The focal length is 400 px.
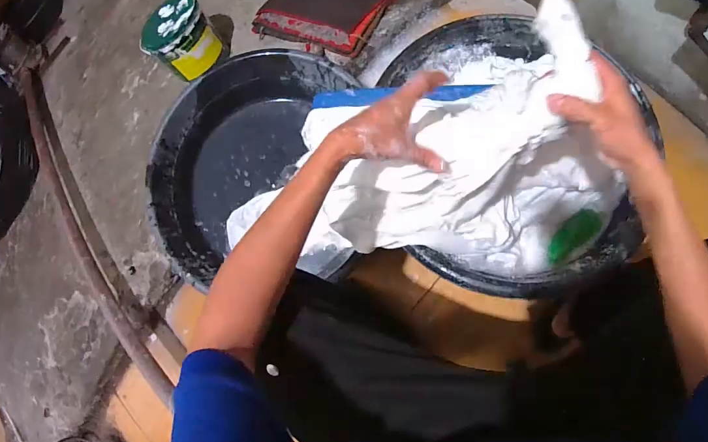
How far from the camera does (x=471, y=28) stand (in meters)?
0.67

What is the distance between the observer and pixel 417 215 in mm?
573

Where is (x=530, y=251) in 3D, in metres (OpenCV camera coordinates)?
(0.301, 0.055, 0.641)

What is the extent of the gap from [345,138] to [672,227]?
325 mm

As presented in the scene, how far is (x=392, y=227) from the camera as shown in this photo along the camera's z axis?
0.58 metres

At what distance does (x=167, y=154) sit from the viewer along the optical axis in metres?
0.78

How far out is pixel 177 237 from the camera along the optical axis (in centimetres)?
76.9

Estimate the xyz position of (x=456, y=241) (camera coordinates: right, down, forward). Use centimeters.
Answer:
(15.5, 3.1, 59.7)

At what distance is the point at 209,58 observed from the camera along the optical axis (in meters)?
0.90

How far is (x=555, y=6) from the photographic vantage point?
1.065ft

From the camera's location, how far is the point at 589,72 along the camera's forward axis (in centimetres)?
31.1

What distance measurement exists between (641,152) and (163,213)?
0.82 metres

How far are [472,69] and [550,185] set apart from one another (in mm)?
285

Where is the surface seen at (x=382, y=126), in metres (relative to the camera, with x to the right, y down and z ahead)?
(0.027, -0.094, 0.390)

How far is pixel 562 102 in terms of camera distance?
1.027ft
